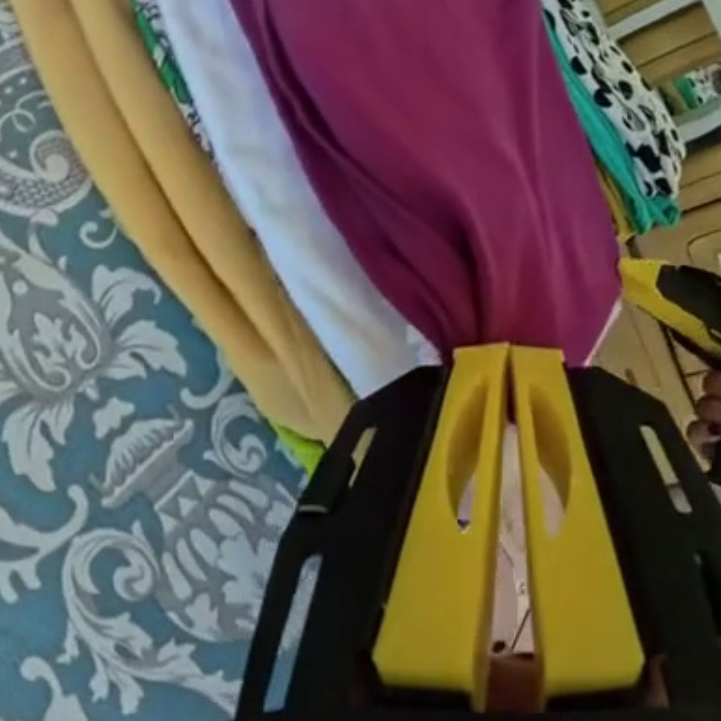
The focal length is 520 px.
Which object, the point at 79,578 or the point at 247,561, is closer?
the point at 79,578

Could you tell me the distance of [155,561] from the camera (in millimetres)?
284

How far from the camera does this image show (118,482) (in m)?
0.284

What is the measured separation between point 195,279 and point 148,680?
232 millimetres

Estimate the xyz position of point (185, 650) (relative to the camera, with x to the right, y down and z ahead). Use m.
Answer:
(-0.110, 0.163, 0.277)

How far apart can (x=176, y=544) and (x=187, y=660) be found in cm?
6.8

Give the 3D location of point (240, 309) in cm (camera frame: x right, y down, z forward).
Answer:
(-7.5, -3.2, 32.8)

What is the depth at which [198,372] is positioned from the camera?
33.0 centimetres

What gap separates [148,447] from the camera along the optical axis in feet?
0.985

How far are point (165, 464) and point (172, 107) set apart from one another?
0.713ft

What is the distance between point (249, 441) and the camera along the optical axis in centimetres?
34.1

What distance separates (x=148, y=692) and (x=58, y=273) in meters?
0.235

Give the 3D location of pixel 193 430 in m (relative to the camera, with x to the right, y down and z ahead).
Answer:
(-0.104, 0.041, 0.320)

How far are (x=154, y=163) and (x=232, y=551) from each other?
23.9 centimetres

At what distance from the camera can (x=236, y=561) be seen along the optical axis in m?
0.314

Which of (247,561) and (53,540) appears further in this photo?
(247,561)

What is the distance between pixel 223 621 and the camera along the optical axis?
0.297 m

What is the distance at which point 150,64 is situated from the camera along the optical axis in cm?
30.8

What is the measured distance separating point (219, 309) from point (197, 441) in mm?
81

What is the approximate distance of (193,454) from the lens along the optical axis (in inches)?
12.43
